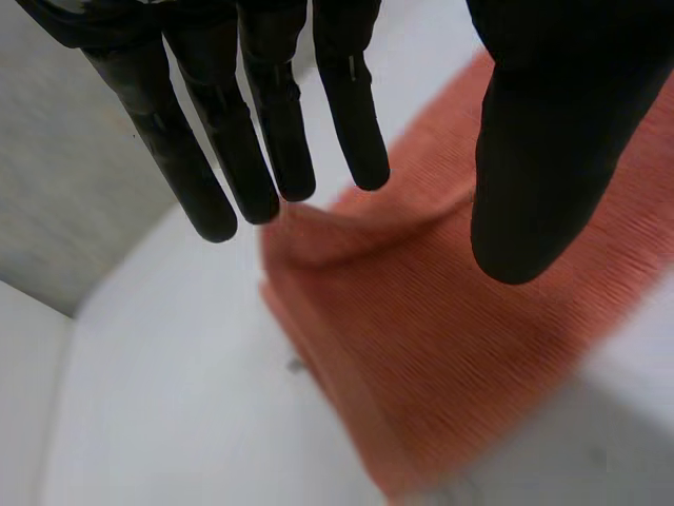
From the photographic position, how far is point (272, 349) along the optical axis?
0.827ft

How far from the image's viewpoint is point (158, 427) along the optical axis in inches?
11.05

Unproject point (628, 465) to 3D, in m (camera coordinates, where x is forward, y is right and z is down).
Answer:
(0.115, 0.081, 0.059)

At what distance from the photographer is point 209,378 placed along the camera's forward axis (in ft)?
0.909

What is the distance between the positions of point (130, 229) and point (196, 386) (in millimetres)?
407

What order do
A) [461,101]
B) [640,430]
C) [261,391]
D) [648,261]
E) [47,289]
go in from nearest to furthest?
[640,430], [648,261], [261,391], [461,101], [47,289]

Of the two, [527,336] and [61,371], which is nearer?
[527,336]

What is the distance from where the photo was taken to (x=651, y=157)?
17.3 centimetres

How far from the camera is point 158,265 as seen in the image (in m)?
0.493

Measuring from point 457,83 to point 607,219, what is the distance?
0.189m

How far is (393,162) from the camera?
0.297 m

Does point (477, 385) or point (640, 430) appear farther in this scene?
point (477, 385)

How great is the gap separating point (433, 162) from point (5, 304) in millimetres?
550

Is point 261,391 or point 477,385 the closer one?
point 477,385

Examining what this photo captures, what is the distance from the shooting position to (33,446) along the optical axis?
37.3 centimetres

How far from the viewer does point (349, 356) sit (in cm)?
20.4

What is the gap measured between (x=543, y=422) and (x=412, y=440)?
0.048 m

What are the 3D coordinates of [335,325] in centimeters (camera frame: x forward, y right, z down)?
(22.4, -0.1, 3.7)

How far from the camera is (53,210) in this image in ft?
1.818

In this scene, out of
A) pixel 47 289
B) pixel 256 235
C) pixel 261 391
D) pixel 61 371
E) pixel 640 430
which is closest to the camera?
pixel 640 430

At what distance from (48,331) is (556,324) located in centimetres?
59.7

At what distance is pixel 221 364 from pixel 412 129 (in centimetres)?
21.8

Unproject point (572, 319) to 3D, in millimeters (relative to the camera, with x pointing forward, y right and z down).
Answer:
(150, 86, 23)
